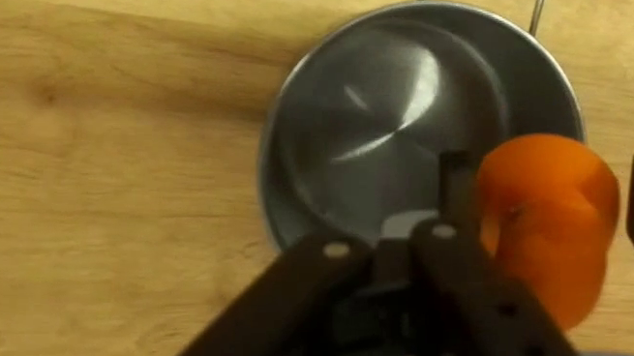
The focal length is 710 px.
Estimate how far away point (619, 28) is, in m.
0.278
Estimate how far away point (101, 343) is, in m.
0.262
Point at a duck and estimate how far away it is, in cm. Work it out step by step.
Location: (552, 230)
Edge pixels: (490, 152), (605, 268)
Apparent size = √((605 - 490)² + (268 - 152)²) = 163 px
Physical size ≈ 3.7 cm
Distance from the camera = focal length × physical size / apparent size = 710 × 3.7 / 163 = 16.1 cm
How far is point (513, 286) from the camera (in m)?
0.101
